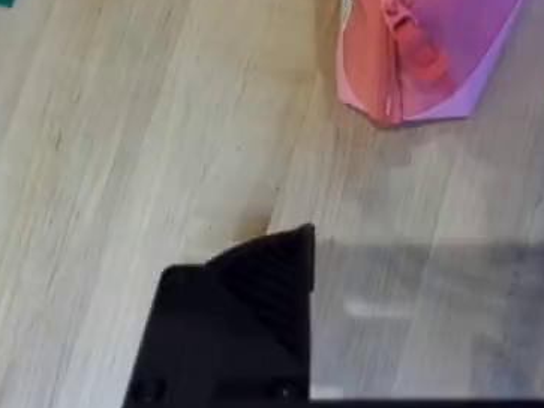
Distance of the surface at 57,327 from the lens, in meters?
0.334 m, roughly.

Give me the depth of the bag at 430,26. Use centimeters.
Depth: 24.0 cm.

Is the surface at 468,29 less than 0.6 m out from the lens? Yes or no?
yes

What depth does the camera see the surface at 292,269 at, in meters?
Approximately 0.174 m.

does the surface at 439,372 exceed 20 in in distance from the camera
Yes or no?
no

